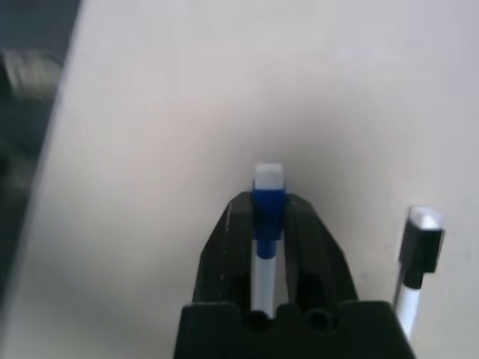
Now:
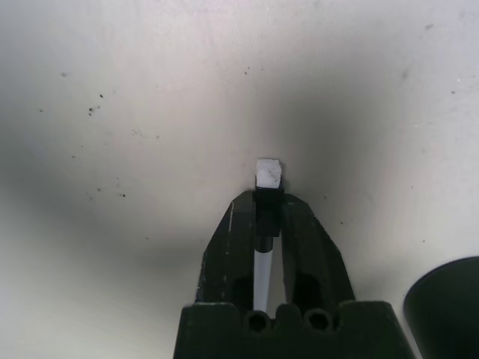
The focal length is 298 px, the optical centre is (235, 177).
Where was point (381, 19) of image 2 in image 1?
[468, 112]
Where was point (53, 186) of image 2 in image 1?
hidden
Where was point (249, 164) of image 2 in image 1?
[380, 220]
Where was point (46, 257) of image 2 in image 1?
hidden
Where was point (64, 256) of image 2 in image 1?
hidden
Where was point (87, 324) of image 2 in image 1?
out of view
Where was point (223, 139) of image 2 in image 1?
[360, 203]
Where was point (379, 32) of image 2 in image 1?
[467, 120]
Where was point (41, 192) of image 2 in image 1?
hidden
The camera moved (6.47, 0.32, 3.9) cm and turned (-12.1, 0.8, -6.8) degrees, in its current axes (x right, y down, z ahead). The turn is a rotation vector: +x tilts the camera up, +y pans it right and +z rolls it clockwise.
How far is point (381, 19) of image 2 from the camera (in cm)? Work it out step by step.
In image 1: (468, 112)
Lens distortion: small
With the camera's turn undone = (468, 112) rotated by (12.1, -0.8, 6.8) degrees = (485, 73)
Parallax in x = 485 - 381 = 104 px
Pixels from centre = 485 - 235 = 250 px
Depth = (focal length * move right - pixels from centre * move ahead) / parallax = (298 * 6.47 - 250 * 3.9) / 104 = (1928.06 - 975) / 104 = 953.06 / 104 = 9.2 cm
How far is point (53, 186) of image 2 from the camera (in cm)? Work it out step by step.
In image 1: hidden, so can't triangulate
Depth: about 12.4 cm
